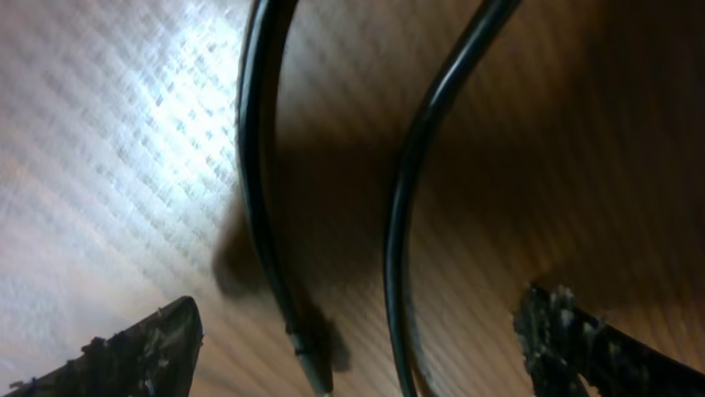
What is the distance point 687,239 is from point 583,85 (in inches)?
1.89

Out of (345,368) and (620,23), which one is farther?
(345,368)

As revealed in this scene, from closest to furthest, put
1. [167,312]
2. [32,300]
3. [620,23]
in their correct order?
[620,23] → [167,312] → [32,300]

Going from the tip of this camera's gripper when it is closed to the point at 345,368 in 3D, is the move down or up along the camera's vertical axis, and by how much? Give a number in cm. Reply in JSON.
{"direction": "down", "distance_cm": 2.3}

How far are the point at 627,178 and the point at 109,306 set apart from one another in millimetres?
147

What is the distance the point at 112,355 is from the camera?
0.06m

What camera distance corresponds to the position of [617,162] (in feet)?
0.24

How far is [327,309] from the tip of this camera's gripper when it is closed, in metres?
0.01

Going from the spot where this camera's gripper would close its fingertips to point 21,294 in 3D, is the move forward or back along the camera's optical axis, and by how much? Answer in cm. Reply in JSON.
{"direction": "forward", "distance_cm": 2.1}

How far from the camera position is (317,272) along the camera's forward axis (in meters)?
0.10

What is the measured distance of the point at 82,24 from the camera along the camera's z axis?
2.71 inches

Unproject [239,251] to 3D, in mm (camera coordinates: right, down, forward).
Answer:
(-30, 15, 96)

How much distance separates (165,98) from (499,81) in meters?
0.07

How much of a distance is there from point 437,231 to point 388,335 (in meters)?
0.04

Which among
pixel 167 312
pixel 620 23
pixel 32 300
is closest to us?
pixel 620 23

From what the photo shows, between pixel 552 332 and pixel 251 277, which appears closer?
pixel 552 332

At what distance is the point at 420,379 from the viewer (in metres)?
0.12

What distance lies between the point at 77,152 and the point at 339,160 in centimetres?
6.3

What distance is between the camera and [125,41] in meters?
0.07

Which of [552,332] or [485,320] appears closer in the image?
[552,332]

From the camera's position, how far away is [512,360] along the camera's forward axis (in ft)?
0.36

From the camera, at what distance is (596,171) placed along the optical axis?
2.93 inches

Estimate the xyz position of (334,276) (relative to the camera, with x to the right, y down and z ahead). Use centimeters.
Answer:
(-0.4, 2.2, 9.7)

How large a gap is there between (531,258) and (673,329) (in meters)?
0.05

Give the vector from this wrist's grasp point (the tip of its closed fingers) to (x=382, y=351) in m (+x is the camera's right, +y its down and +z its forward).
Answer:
(0.011, 0.014, 0.018)

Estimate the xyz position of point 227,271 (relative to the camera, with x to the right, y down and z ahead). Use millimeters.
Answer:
(-34, 21, 100)

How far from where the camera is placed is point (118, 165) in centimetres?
8.5
